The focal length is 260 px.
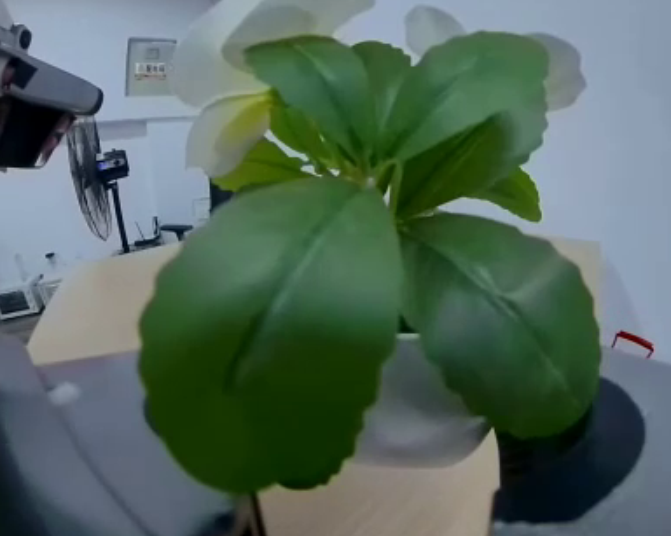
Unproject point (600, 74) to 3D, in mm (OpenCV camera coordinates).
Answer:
(599, -410, 307)

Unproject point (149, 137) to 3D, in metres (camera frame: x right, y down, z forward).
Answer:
(-1.712, -1.051, 1.981)

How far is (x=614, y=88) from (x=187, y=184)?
2873mm

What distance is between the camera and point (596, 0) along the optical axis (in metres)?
0.22

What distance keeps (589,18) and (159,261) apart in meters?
1.24

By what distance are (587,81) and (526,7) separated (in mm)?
265

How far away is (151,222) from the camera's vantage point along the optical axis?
2.24 meters

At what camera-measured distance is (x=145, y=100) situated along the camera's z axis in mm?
1822

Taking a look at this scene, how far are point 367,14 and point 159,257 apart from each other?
44.04 inches

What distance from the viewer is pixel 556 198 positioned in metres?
0.51

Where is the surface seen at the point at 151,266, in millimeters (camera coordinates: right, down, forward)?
(-458, 15, 621)

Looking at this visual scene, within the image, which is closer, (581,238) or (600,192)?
(600,192)

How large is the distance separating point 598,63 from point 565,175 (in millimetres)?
293

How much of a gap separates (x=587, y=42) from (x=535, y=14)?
160mm

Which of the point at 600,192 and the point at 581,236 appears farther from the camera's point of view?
the point at 581,236

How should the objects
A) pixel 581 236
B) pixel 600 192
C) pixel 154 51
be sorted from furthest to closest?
pixel 154 51
pixel 581 236
pixel 600 192

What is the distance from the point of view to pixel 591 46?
0.948 feet

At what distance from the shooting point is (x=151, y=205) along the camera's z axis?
219.1 cm

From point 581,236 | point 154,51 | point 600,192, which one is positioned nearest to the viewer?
point 600,192

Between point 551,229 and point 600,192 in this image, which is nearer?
point 600,192

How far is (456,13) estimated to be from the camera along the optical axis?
49.2 cm

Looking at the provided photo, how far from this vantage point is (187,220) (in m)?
2.41

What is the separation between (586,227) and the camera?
18.71 inches
